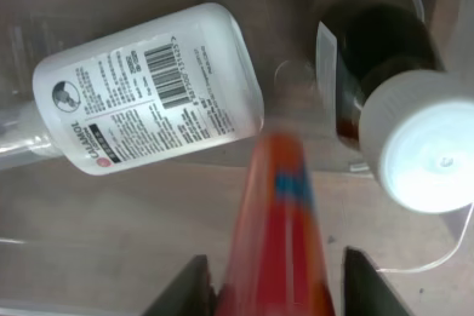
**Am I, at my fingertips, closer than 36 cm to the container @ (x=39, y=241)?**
yep

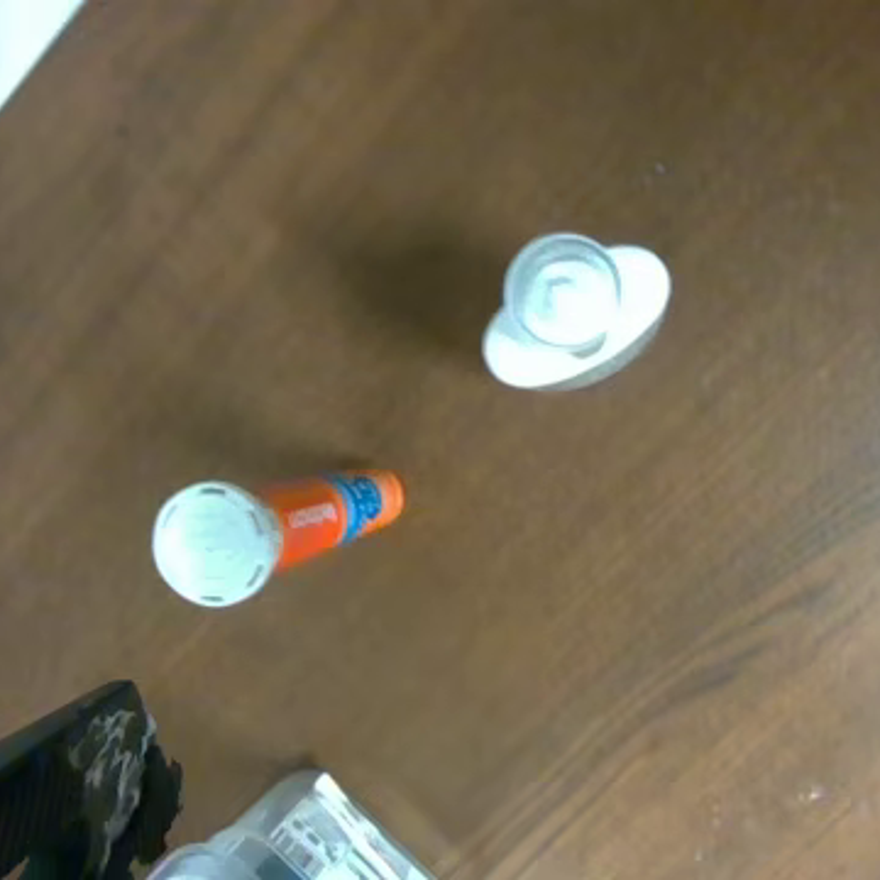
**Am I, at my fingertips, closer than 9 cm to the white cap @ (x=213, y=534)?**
nope

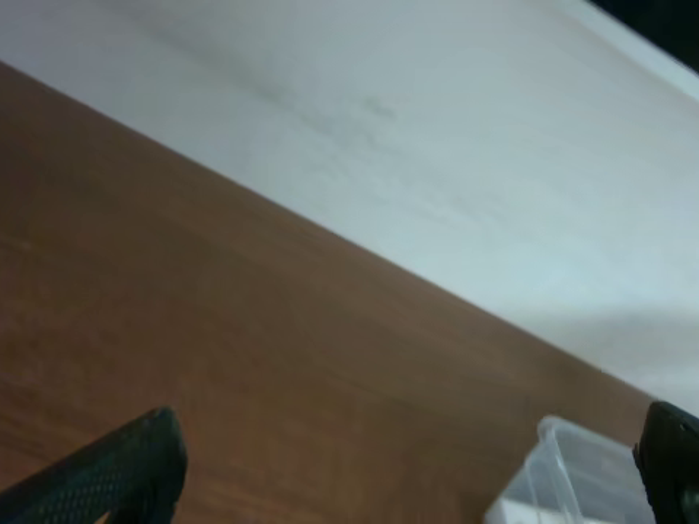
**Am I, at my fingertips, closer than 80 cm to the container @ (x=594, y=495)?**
yep

